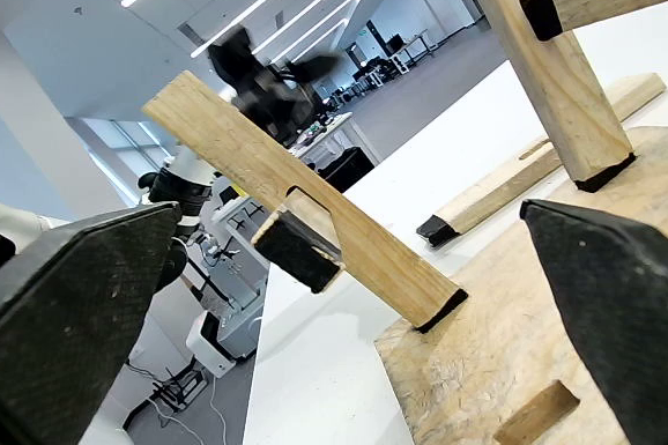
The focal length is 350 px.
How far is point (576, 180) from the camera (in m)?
0.233
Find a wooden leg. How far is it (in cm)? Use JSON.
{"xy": [187, 109], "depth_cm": 22.3}
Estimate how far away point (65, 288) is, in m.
0.061
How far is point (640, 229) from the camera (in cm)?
6.5
